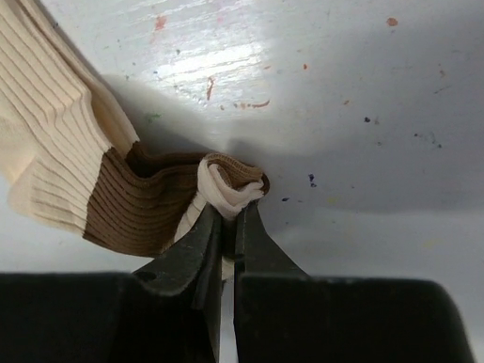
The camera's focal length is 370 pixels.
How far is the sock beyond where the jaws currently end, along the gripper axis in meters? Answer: Approx. 0.034 m.
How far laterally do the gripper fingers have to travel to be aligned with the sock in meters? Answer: Estimate: 0.086 m to the left.
